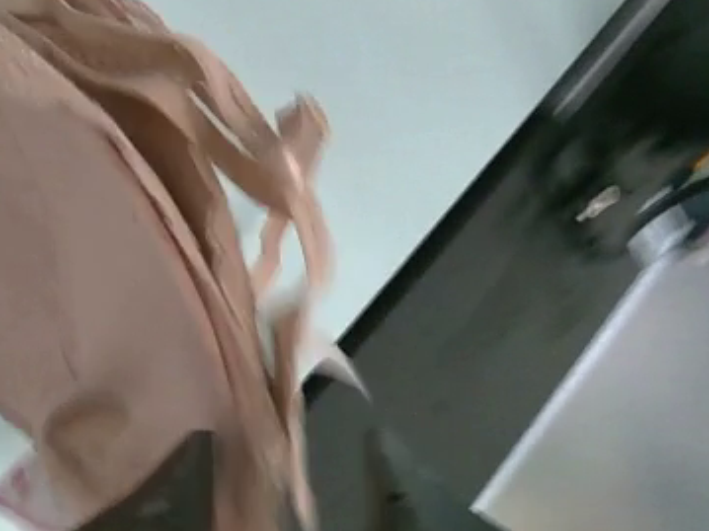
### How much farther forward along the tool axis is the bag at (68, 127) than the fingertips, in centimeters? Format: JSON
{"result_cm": 4.3}

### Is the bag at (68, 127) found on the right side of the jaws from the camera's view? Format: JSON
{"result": false}

